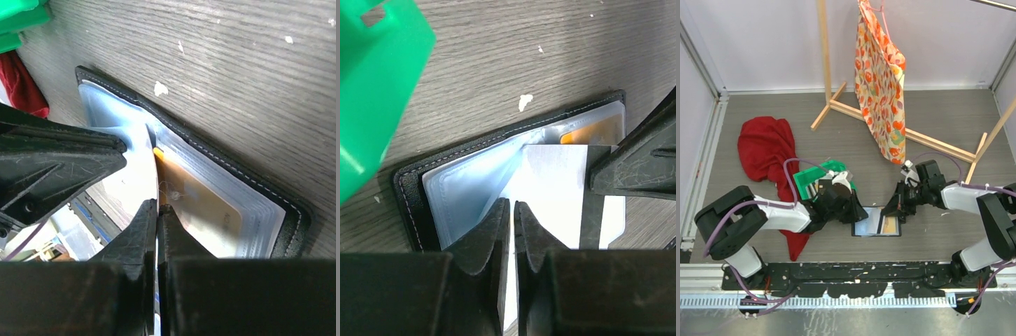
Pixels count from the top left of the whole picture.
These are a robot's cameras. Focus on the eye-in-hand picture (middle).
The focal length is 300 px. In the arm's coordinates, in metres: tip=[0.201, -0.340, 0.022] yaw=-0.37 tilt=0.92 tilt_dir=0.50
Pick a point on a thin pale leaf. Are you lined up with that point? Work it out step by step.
Thin pale leaf: pixel (511, 175)
Spot straight below the gripper: (497, 201)
Error right in the picture ≈ 0.004 m
Error up in the picture ≈ 0.014 m
Picture right, in the arm's axes = (cos(yaw), sin(yaw)) = (cos(-0.37), sin(-0.37)) = (0.932, -0.362)
Picture up, in the arm's axes = (-sin(yaw), cos(yaw)) = (0.362, 0.932)
Move = error right * picture right + error up * picture up = 0.004 * (0.932, -0.362) + 0.014 * (0.362, 0.932) = (0.009, 0.012) m
Goal = tip + move = (0.201, -0.340) + (0.009, 0.012) = (0.210, -0.328) m
Distance to move = sqrt(0.009^2 + 0.012^2) = 0.015 m
Lined up (within 0.02 m)? 0.015 < 0.02, so yes
